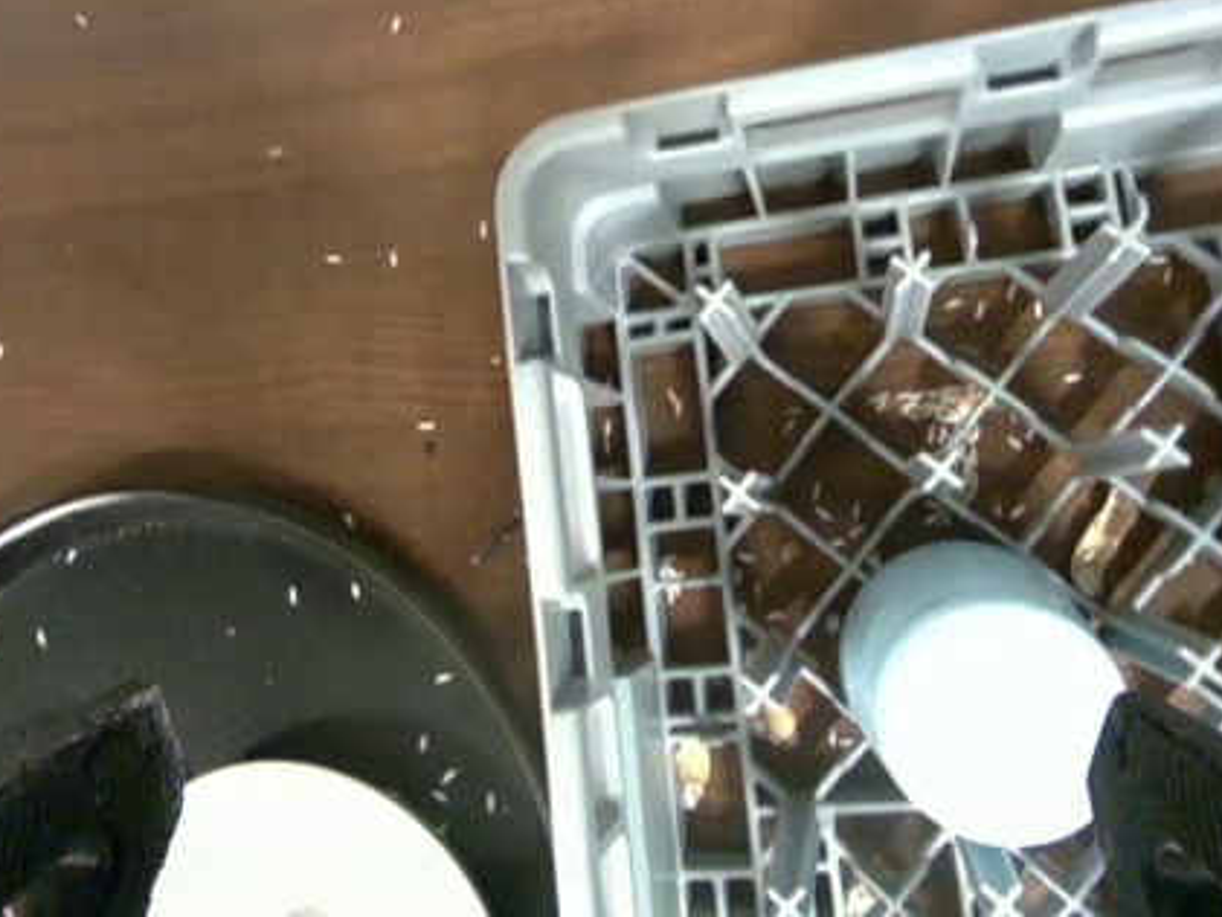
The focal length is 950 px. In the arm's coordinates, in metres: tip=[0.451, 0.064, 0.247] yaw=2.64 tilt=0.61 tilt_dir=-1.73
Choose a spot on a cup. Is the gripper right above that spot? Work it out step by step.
Cup: at (979, 686)
Spot straight below the gripper: (786, 592)
Gap right in the picture ~ 0.051 m
Gap up in the picture ~ -0.014 m
Picture right, in the arm's axes = (cos(yaw), sin(yaw)) = (cos(2.64), sin(2.64)) = (-0.877, 0.481)
Picture up, in the arm's axes = (-sin(yaw), cos(yaw)) = (-0.481, -0.877)
Move = gap right * picture right + gap up * picture up = 0.051 * (-0.877, 0.481) + (-0.014) * (-0.481, -0.877) = (-0.038, 0.037) m
New position = tip + move = (0.451, 0.064) + (-0.038, 0.037) = (0.413, 0.101) m
Distance to move = sqrt((-0.038)**2 + 0.037**2) = 0.053 m
Lined up (within 0.02 m)? 0.053 >= 0.02, so no
